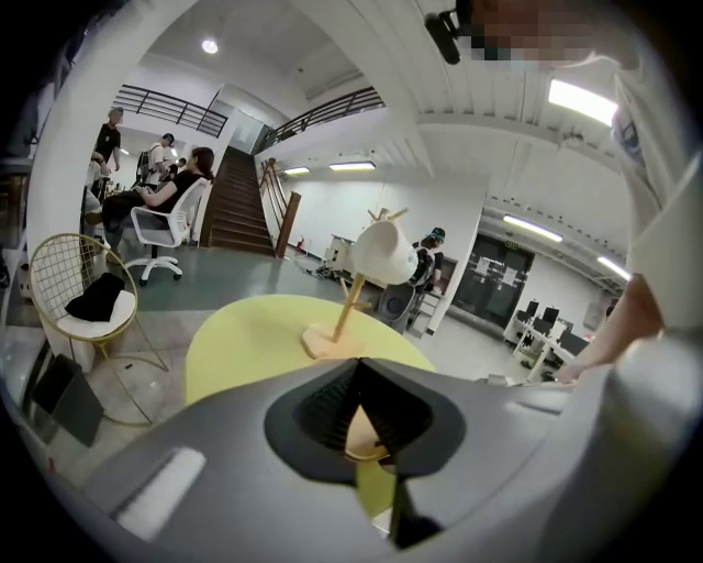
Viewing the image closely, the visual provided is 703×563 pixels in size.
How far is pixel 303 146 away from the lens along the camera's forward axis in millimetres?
2940

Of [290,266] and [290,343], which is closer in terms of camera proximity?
[290,343]

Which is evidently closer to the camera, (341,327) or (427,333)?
(341,327)

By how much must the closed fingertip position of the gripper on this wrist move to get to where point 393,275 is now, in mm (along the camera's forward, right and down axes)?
(168, 61, -59)

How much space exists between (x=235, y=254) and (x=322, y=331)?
8.276 ft

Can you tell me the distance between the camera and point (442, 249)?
2.53m

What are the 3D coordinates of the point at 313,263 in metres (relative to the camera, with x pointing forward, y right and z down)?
(3.595, -0.879, -0.347)

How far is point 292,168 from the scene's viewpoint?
418.0 centimetres

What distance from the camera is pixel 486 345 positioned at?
9.475ft

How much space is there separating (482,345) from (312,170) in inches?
249.62

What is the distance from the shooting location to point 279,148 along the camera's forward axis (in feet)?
11.37

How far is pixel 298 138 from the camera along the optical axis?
295.9cm

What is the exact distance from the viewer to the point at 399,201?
295.0 centimetres

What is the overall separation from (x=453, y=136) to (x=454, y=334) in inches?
136.17

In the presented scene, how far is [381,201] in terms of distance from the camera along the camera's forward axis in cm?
316.2

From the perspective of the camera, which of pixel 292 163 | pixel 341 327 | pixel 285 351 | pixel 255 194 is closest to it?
pixel 285 351

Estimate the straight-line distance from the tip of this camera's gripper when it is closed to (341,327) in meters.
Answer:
0.28

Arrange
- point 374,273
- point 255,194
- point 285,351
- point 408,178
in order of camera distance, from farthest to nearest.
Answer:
point 255,194 > point 408,178 > point 285,351 > point 374,273

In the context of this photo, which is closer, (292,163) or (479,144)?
(479,144)

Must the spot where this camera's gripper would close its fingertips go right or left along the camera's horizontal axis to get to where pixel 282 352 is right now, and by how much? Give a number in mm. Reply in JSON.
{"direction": "left", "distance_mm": 152}

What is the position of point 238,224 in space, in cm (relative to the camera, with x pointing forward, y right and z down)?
(267.4, -215.1, -101.9)

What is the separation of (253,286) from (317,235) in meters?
2.83

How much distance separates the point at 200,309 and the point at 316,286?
1.53m

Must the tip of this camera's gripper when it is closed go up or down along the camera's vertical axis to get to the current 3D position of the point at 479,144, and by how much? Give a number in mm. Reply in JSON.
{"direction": "up", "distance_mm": 1866}

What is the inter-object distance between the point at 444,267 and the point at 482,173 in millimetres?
1766

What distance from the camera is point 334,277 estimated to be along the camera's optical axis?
279.3cm

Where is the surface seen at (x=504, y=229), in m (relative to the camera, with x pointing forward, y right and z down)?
(3.073, 3.644, -1.199)
